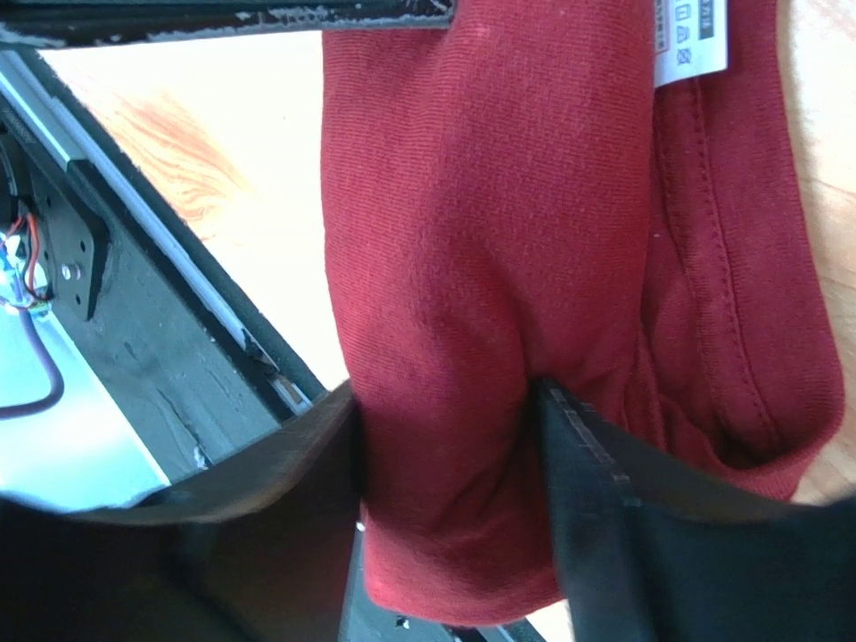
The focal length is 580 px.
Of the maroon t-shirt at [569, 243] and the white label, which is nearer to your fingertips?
the maroon t-shirt
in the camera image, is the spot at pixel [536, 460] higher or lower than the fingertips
lower
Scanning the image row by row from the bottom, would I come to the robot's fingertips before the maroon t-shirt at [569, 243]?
yes
